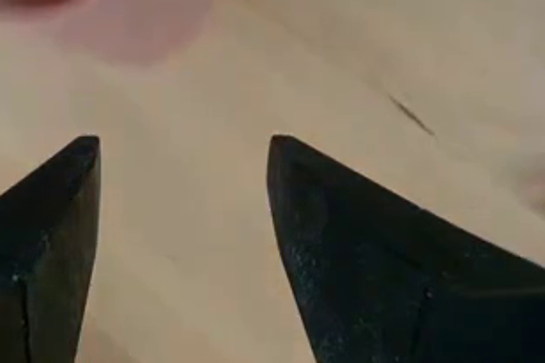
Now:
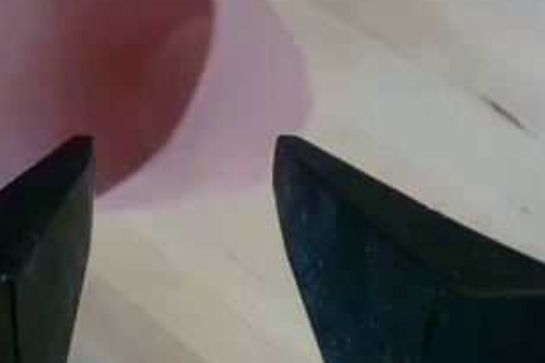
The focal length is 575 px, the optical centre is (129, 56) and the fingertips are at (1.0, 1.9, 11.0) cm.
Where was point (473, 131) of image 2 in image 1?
[382, 129]
